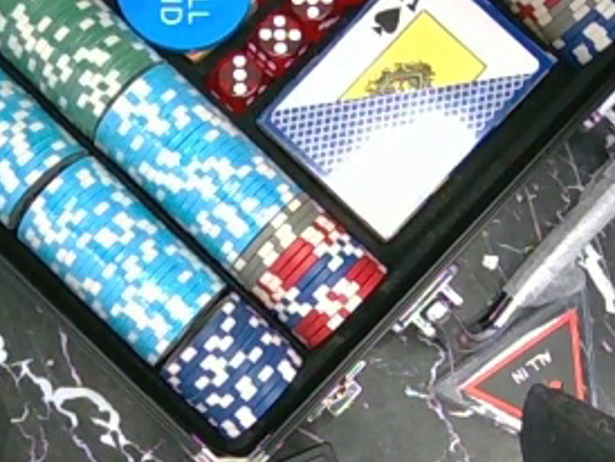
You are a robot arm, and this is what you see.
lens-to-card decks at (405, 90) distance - 326 millimeters
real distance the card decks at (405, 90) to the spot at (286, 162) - 50 millimeters
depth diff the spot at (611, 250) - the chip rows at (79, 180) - 55 millimeters
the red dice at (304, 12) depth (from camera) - 333 millimeters
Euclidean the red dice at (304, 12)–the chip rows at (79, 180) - 105 millimeters
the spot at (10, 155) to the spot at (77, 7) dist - 57 millimeters
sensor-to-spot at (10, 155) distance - 299 millimeters
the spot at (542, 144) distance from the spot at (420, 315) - 77 millimeters
